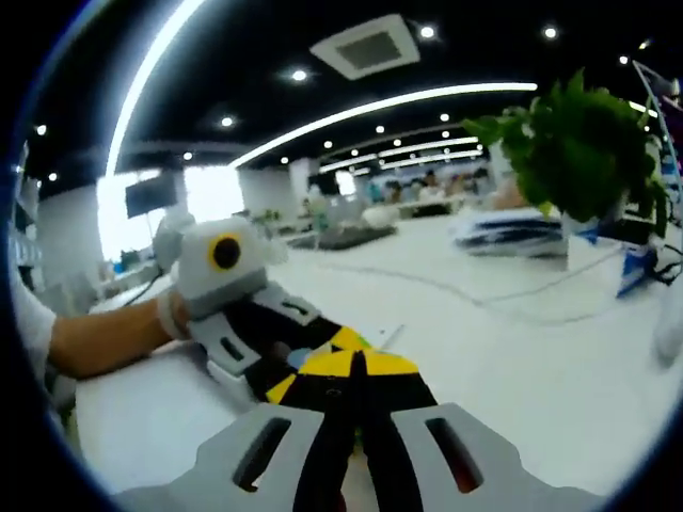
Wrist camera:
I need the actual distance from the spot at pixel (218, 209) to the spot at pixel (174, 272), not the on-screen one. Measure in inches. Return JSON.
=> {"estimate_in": 201.8}
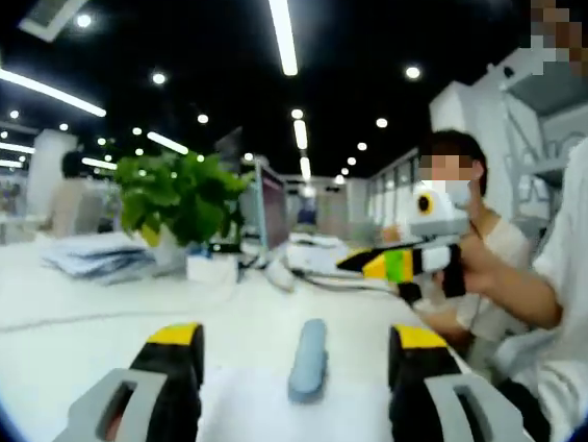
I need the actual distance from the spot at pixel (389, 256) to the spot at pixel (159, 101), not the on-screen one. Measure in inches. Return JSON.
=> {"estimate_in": 179.2}
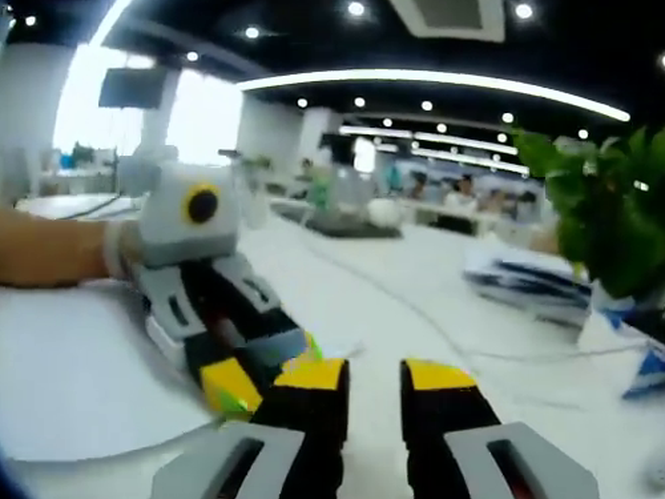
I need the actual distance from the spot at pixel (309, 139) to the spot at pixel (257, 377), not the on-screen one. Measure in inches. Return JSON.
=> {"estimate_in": 241.5}
